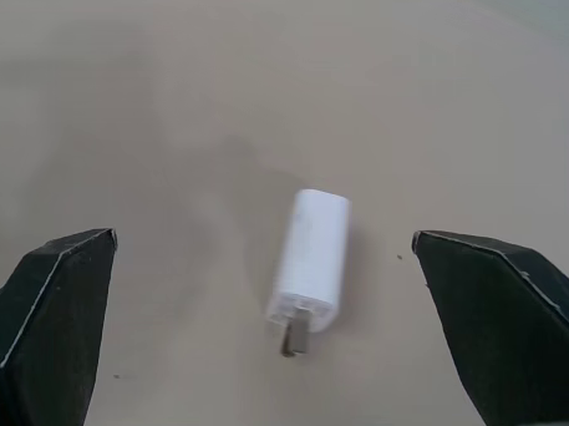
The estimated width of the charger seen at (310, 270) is 1 inch.
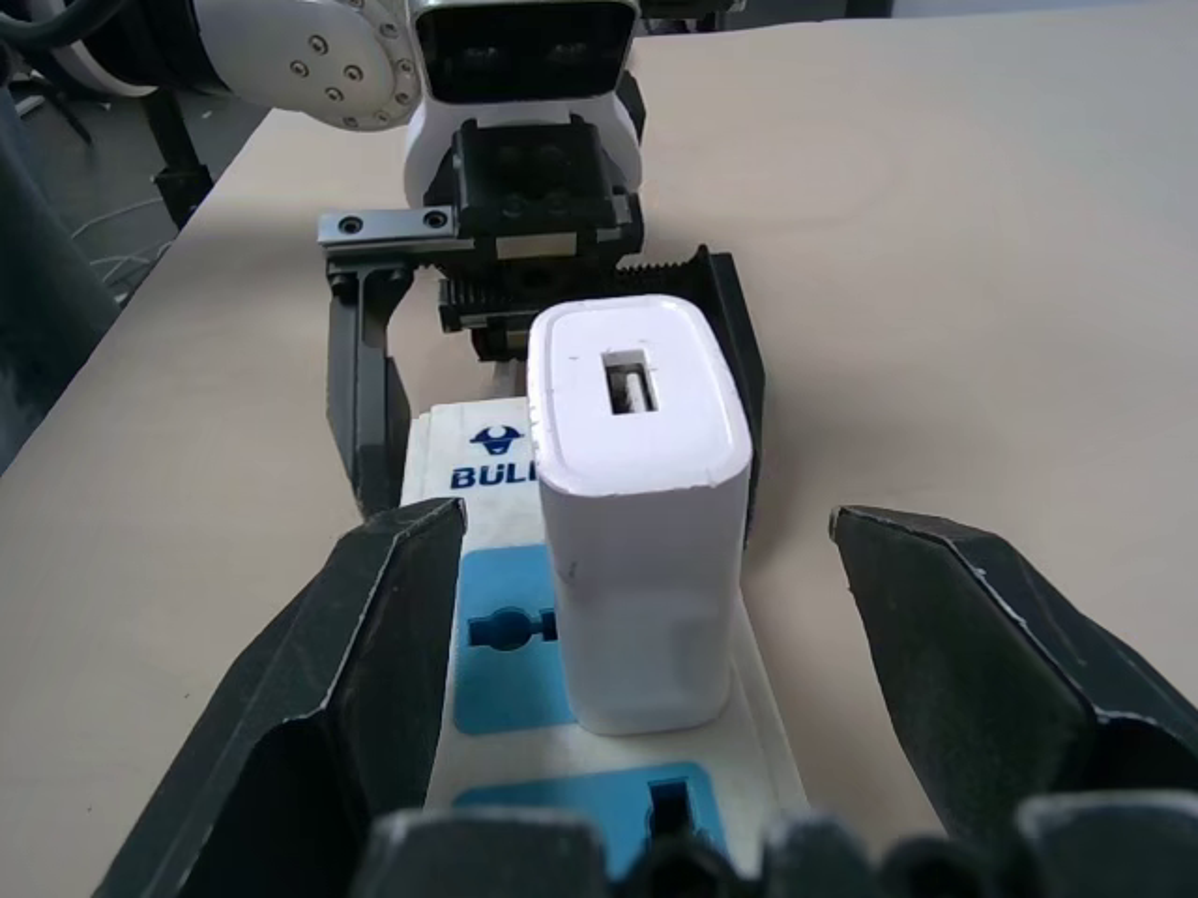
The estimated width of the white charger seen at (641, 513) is 1 inch.
